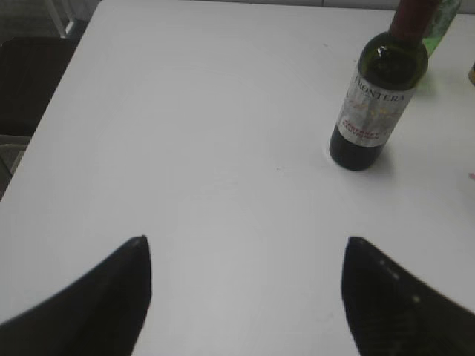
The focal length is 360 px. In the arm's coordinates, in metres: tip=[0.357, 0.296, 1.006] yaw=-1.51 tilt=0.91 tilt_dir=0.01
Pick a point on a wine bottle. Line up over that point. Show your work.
Wine bottle: at (391, 67)
Going straight down, the gripper lands at: (222, 343)
Gap right in the picture ~ 0.136 m
Gap up in the picture ~ 0.212 m
Picture right, in the arm's axes = (cos(yaw), sin(yaw)) = (cos(-1.51), sin(-1.51)) = (0.061, -0.998)
Picture up, in the arm's axes = (-sin(yaw), cos(yaw)) = (0.998, 0.061)
Move = gap right * picture right + gap up * picture up = 0.136 * (0.061, -0.998) + 0.212 * (0.998, 0.061) = (0.220, -0.123) m
Goal = tip + move = (0.357, 0.296) + (0.220, -0.123) = (0.577, 0.173) m
Distance to move = sqrt(0.220**2 + (-0.123)**2) = 0.252 m
Lined up to begin with (within 0.02 m)? 0.252 >= 0.02, so no
